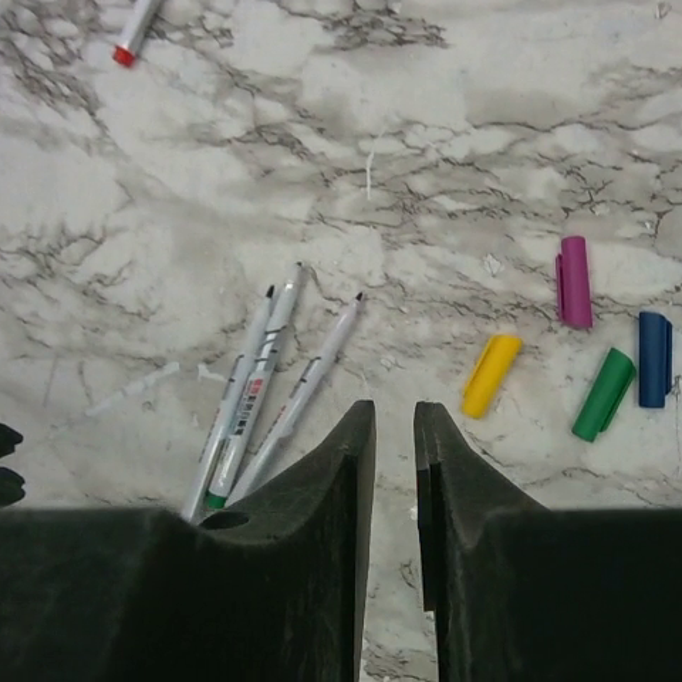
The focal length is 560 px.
Given the gripper's current pointing direction, how far ahead of the fingertips is the yellow cap at pixel (502, 347)?
=> About 78 mm.
Given the gripper's current pointing direction, how far ahead of the fingertips is the pen at pixel (256, 387)?
=> About 80 mm.
Given the gripper's current pointing direction, how far ahead of the fingertips is the magenta cap at pixel (571, 270)?
=> About 102 mm.
Given the gripper's current pointing direction, how far ahead of the fingertips is the red cap at pixel (124, 57)?
=> About 246 mm.
Given the gripper's current pointing direction, how far ahead of the fingertips is the green cap at pixel (615, 375)?
=> About 61 mm.
how far is the red cap at pixel (124, 57) off the gripper centerline, left or right?
=> Left: 158 mm.
What direction, left or right, puts the gripper in line with the green cap at pixel (615, 375)?
=> Right.
